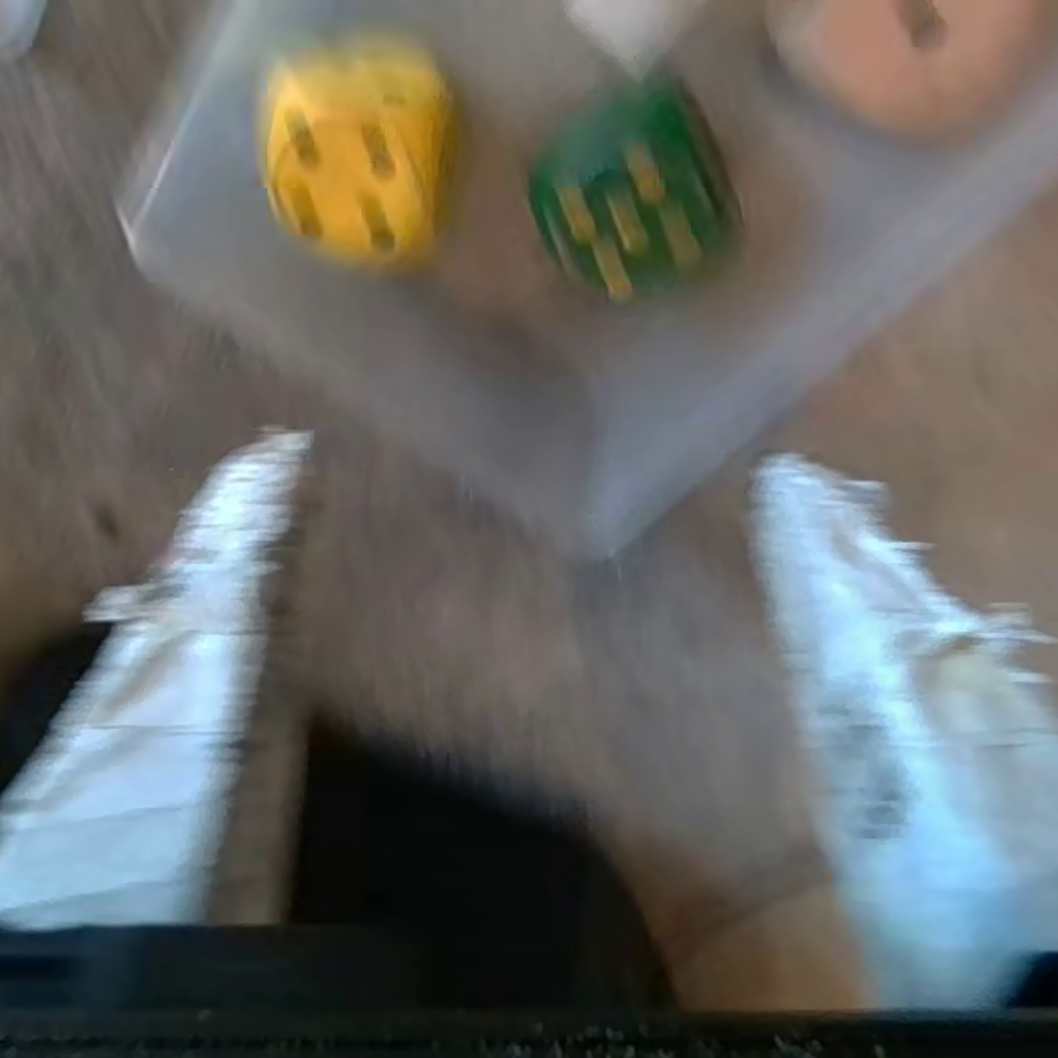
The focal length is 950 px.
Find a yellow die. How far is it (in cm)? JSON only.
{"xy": [359, 149], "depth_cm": 28.1}
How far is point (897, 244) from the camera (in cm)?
31.8
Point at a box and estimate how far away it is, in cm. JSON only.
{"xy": [470, 354], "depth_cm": 37.6}
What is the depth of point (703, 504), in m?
0.402
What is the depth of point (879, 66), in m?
0.242
